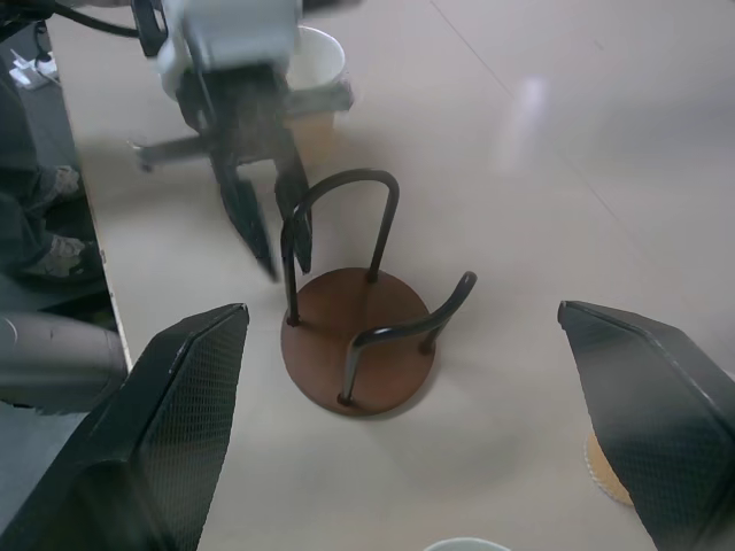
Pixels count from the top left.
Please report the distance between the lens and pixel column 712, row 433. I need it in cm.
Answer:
~6.1 centimetres
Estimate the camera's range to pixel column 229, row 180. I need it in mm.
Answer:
~225 millimetres
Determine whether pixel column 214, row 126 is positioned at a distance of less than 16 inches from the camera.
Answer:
yes
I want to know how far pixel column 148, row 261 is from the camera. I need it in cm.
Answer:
~32.3 centimetres
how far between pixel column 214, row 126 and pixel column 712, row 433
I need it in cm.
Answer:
~20.5 centimetres
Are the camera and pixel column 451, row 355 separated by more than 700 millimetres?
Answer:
no
